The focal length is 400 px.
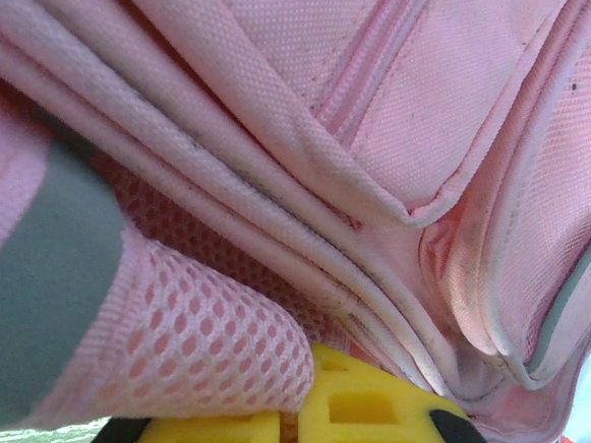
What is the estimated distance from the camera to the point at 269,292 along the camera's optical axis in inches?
3.44

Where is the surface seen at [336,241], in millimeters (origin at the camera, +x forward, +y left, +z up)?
(79, -8, -4)

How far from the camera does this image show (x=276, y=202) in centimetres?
7.0

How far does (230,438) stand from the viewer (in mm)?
58

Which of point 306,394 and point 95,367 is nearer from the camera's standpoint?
point 95,367

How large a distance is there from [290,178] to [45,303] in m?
0.04

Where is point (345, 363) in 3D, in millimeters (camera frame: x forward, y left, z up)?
(81, -10, -29)

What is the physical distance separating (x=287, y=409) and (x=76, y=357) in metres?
0.03

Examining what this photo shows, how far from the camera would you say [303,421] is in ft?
0.20

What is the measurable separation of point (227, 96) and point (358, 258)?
0.141 ft

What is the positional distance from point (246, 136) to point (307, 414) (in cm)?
4.5

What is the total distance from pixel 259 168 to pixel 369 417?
4.8 centimetres

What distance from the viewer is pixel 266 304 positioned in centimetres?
6.4

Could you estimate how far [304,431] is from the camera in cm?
5.9

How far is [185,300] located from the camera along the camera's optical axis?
5.2 cm

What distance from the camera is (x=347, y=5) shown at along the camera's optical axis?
0.236 ft

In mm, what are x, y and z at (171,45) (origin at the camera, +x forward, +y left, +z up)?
(54, 17, 24)

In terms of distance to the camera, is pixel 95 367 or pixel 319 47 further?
pixel 319 47

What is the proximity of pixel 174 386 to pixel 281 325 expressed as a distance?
0.02 metres

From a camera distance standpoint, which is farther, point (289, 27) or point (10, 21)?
point (289, 27)

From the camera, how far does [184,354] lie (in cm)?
5.0
